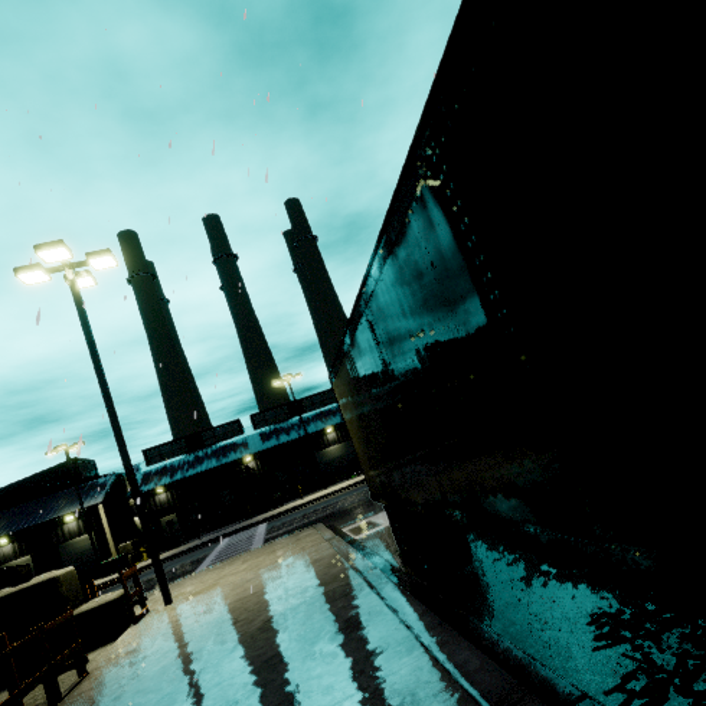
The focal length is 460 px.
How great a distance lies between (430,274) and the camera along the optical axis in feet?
11.6

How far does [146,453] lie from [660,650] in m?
56.3

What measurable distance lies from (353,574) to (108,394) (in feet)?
29.3

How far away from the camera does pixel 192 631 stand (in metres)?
8.28

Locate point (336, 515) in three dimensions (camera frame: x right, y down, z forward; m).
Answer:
(-0.67, 7.12, 19.99)

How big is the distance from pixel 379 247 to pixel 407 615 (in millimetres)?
4093

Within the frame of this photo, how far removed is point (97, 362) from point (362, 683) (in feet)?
39.5

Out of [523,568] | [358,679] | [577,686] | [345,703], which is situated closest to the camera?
[577,686]

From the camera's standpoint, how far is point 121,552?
3721cm

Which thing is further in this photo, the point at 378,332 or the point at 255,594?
the point at 255,594

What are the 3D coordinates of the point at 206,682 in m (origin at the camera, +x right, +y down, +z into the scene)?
(-1.78, 4.03, 5.55)

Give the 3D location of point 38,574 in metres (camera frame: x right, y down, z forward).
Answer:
(-26.70, 18.91, 40.45)

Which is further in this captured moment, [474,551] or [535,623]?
[474,551]

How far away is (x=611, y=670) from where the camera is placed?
10.6ft

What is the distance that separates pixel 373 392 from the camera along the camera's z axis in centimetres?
653

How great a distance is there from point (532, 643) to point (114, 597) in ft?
34.9

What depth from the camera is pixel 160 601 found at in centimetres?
1308

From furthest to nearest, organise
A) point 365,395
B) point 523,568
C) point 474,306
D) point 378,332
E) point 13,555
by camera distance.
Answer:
point 13,555, point 365,395, point 523,568, point 378,332, point 474,306

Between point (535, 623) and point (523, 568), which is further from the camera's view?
point (523, 568)

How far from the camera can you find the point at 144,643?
8.82 m

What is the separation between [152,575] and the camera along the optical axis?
24.5 metres

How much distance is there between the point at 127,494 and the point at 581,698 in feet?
157

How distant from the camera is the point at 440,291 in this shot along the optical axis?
3441 millimetres
